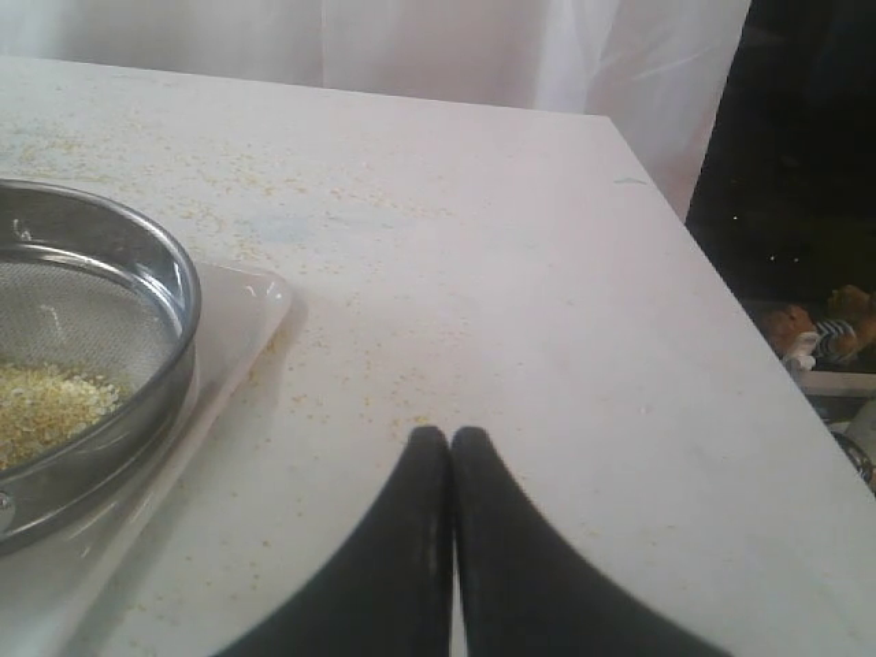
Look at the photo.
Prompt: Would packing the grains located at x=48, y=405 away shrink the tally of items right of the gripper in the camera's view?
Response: no

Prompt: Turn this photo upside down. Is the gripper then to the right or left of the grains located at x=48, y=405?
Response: left

